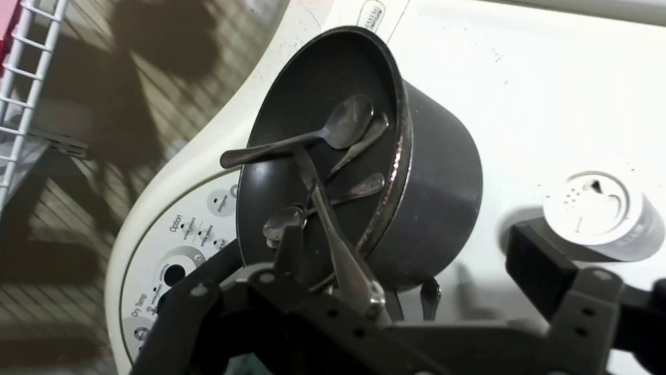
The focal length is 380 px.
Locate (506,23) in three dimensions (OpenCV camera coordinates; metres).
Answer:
(0.154, -0.150, 0.344)

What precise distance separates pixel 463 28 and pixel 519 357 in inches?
14.26

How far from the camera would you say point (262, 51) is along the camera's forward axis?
2.464ft

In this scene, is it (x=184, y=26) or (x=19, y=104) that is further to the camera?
(x=184, y=26)

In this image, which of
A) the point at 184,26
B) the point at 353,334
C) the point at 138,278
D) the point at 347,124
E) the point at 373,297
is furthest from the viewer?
the point at 184,26

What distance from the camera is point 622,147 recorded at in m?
0.261

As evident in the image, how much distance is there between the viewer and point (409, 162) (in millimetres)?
224

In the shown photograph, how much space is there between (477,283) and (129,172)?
2.132 ft

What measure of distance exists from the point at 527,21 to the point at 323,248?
262 mm

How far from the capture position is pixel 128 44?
0.623 metres

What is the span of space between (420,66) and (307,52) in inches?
5.64

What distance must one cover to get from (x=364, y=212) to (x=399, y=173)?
0.061 metres

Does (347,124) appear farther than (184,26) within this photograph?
No

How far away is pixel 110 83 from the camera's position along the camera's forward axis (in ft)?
2.077

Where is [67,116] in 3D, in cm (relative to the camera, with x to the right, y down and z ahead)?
(-43.5, -11.9, 62.2)

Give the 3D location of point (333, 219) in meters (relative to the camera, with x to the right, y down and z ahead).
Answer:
(-0.001, 0.018, 0.229)

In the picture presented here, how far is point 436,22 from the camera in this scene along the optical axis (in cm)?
40.2

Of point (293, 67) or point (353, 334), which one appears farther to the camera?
point (293, 67)

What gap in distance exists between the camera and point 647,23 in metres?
0.270

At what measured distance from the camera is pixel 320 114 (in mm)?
323

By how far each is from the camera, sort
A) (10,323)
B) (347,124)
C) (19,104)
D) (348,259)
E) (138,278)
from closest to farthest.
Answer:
(348,259)
(347,124)
(19,104)
(138,278)
(10,323)

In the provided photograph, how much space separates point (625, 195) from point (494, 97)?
176 mm

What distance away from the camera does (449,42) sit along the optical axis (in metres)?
0.383
